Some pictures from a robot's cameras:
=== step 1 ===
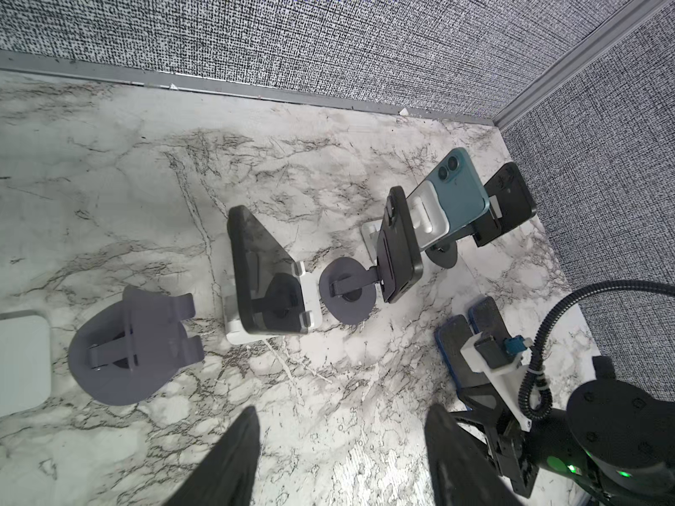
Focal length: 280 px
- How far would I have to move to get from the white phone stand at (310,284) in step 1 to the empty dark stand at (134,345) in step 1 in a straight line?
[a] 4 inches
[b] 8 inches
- b
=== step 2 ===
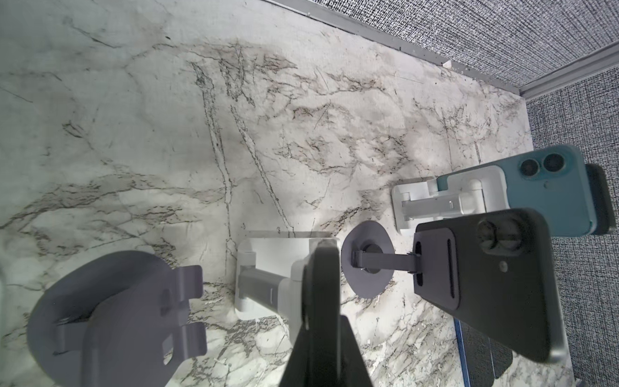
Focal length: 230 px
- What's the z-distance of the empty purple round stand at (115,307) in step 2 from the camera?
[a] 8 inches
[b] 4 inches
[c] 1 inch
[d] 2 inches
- b
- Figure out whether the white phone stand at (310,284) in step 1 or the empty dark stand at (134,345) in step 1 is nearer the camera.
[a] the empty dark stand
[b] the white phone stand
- a
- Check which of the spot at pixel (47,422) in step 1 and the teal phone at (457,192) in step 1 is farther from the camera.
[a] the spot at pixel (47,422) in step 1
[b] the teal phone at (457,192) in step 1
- b
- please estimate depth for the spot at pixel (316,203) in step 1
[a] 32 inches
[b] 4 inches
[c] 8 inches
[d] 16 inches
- d
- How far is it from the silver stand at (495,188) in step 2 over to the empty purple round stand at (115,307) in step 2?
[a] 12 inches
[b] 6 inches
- a
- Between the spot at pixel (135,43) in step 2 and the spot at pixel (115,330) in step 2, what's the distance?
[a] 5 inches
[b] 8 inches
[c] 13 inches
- b
